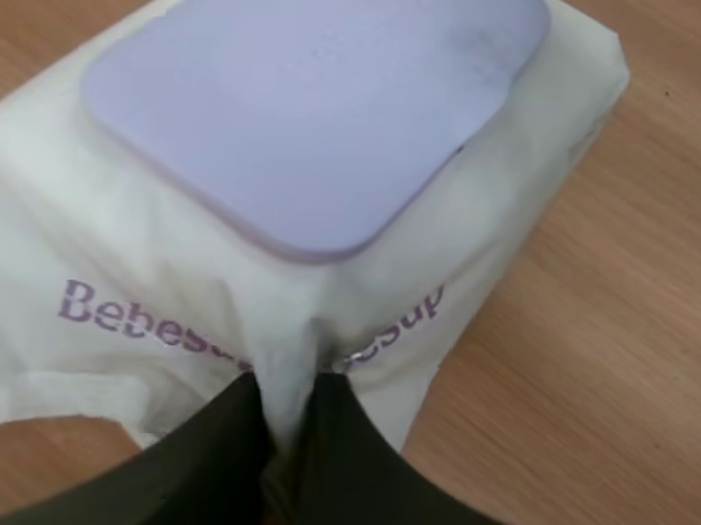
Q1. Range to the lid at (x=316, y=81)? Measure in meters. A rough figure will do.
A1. 0.11 m

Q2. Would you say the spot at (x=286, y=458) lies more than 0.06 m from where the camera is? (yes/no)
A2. yes

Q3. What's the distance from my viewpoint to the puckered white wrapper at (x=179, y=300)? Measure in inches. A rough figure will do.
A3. 4 in

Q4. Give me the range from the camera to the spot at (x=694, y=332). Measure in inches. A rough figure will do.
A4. 8 in

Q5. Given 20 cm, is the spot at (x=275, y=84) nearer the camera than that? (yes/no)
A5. yes

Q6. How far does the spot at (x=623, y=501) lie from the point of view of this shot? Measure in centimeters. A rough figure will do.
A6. 16 cm

